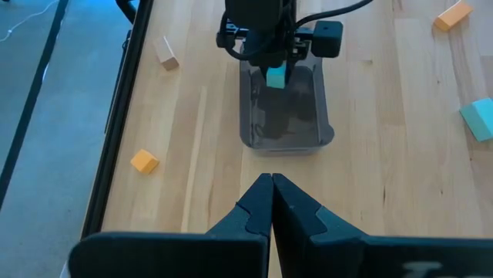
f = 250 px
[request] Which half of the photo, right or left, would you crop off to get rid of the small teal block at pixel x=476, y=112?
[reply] Right.
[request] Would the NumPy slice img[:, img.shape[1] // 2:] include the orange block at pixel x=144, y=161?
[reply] No.
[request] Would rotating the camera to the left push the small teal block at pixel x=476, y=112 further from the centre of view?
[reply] Yes.
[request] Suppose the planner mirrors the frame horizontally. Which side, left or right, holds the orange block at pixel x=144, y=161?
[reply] Right.
